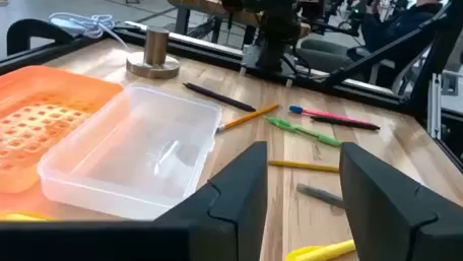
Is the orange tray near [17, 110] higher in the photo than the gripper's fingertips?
Yep.
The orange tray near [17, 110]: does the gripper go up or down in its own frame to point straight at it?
You'd move down.
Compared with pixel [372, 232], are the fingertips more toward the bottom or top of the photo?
The fingertips are closer to the top edge than pixel [372, 232].
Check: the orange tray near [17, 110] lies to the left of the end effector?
yep
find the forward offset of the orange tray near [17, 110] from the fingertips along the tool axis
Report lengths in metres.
Roughly 0.274 m ahead of the tips.
